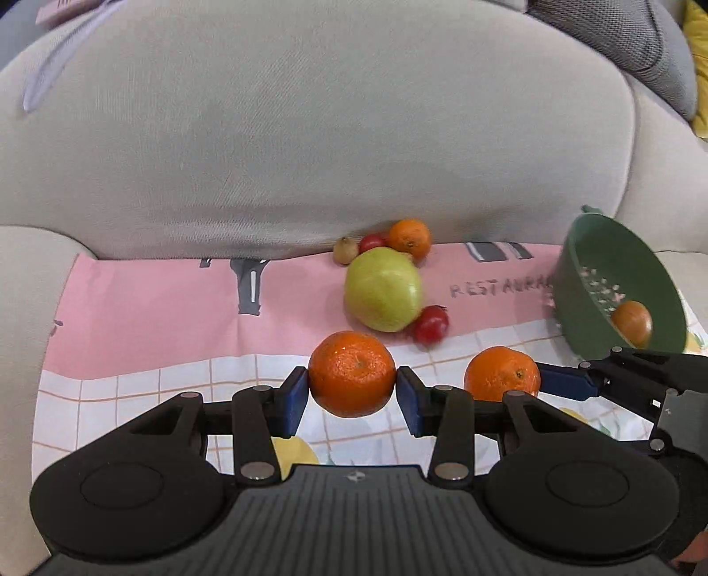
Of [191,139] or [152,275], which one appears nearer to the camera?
[191,139]

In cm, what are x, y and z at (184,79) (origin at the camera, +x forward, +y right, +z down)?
(21.0, -15.0, -18.4)

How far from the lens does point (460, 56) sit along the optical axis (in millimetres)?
248

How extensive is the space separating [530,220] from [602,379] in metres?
0.282

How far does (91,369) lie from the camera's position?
8.28 inches

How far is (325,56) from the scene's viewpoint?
0.229 metres

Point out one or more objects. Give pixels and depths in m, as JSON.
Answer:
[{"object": "tangerine", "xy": [351, 374], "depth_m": 0.133}, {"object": "large green pear", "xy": [383, 289], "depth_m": 0.248}, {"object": "small brown fruit", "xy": [346, 250], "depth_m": 0.321}, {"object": "patterned cloth", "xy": [146, 310], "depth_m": 0.256}, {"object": "red tomato", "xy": [430, 325], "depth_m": 0.265}, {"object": "grey sofa back cushion", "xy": [332, 124], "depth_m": 0.264}]

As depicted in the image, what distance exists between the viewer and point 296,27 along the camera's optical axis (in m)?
0.211

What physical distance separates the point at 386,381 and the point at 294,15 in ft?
0.954

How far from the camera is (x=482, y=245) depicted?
1.223 feet

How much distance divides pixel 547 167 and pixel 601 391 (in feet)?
0.965

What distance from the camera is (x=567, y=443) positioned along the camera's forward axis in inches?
2.41

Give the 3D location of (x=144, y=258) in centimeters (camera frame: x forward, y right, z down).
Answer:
(29.9, -22.9, -3.8)

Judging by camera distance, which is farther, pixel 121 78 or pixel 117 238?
pixel 117 238

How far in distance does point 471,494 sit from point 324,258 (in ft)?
0.953

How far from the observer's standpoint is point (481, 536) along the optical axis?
1.63 inches

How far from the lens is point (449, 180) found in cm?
31.9

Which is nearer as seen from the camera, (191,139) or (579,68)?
(191,139)
